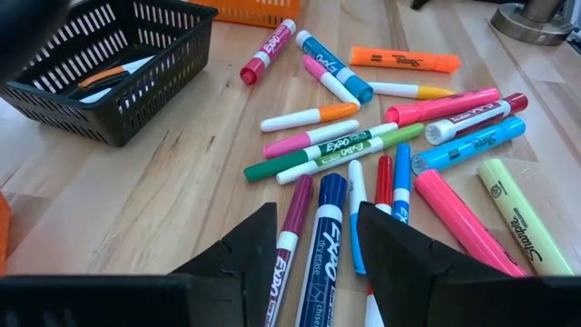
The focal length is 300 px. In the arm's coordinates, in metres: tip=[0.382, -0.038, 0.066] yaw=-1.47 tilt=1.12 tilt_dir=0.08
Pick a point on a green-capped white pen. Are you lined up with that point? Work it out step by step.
Green-capped white pen: pixel (339, 145)
Spot straight below the gripper: (308, 281)
Gap right in the image ~ 0.029 m
Gap up in the image ~ 0.104 m
Image right, in the arm's axes = (cos(yaw), sin(yaw)) = (cos(-1.47), sin(-1.47)) = (0.101, -0.995)
Image up, in the arm's axes = (-sin(yaw), cos(yaw)) = (0.995, 0.101)
Move = gap right * image right + gap up * image up = 0.029 * (0.101, -0.995) + 0.104 * (0.995, 0.101) = (0.106, -0.018) m
Target = tip + move = (0.382, -0.038) + (0.106, -0.018) = (0.488, -0.056) m
Distance to move = sqrt(0.106**2 + (-0.018)**2) = 0.108 m
Lined up (within 0.02 m)? 0.108 >= 0.02, so no
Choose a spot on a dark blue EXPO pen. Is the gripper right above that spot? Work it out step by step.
Dark blue EXPO pen: pixel (326, 243)
Spot straight below the gripper: (308, 281)
Gap right in the image ~ 0.011 m
Gap up in the image ~ 0.021 m
Image right, in the arm's axes = (cos(yaw), sin(yaw)) = (cos(-1.47), sin(-1.47)) = (0.101, -0.995)
Image up, in the arm's axes = (-sin(yaw), cos(yaw)) = (0.995, 0.101)
Move = gap right * image right + gap up * image up = 0.011 * (0.101, -0.995) + 0.021 * (0.995, 0.101) = (0.022, -0.009) m
Target = tip + move = (0.382, -0.038) + (0.022, -0.009) = (0.404, -0.047) m
Distance to move = sqrt(0.022**2 + (-0.009)**2) = 0.024 m
Lined up (within 0.02 m)? 0.024 >= 0.02, so no
